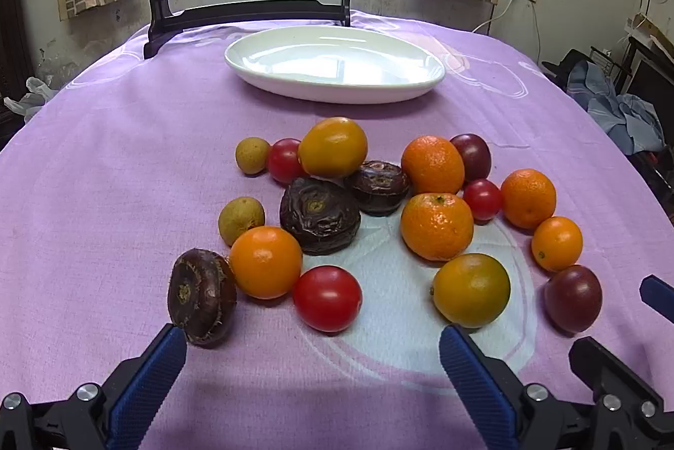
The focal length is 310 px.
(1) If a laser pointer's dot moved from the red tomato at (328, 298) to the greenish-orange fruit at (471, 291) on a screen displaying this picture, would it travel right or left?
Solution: right
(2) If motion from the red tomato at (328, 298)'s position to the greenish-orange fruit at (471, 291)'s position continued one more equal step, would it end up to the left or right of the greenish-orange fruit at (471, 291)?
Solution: right
